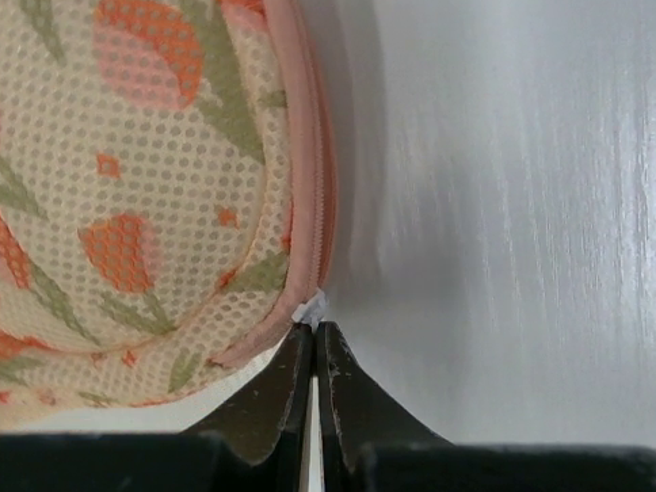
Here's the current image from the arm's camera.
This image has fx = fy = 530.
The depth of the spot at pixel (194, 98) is 4.9 inches.
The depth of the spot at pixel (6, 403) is 6.9 inches.
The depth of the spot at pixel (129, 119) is 5.0 inches.
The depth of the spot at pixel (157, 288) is 5.6 inches.
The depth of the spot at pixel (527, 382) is 5.6 inches.
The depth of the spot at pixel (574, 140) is 5.0 inches.
